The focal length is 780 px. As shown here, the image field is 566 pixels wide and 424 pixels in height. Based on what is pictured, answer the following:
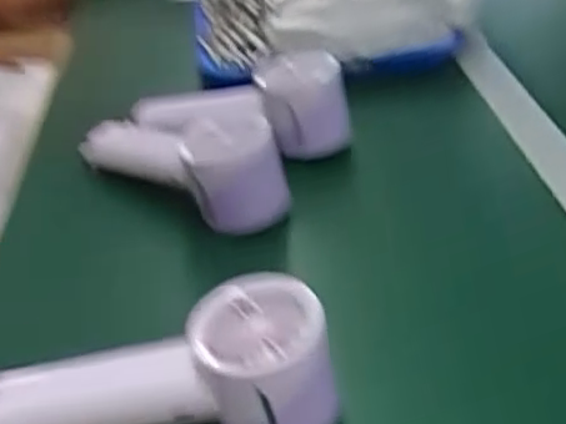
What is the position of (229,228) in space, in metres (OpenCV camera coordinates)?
(-0.037, 0.012, 0.544)

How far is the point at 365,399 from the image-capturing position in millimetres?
663

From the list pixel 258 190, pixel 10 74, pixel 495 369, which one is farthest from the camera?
pixel 10 74

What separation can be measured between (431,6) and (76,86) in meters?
0.80

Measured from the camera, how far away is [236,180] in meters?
0.52

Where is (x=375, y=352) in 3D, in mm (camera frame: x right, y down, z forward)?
(78, 118, 659)

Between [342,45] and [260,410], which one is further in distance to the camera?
[342,45]

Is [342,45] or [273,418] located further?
[342,45]

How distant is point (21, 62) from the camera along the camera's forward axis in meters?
0.91

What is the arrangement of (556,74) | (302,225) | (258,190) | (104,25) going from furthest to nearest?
(556,74)
(104,25)
(302,225)
(258,190)

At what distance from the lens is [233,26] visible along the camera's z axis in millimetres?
748

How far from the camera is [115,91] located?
131.2 cm

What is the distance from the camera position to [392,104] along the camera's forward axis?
2.153ft

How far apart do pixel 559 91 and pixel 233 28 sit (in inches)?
35.13

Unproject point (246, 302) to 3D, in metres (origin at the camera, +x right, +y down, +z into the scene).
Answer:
(-0.018, 0.045, 0.394)

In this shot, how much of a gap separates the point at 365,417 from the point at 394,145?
23.1 cm

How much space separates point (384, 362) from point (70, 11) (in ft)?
2.48

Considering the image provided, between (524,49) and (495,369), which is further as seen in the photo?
(524,49)

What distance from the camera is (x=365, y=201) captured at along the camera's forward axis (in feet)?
2.04

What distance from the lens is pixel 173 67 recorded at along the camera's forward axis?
1.24 meters

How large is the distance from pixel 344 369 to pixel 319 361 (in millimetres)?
310

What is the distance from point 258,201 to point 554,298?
29.0 centimetres

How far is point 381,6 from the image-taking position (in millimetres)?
679
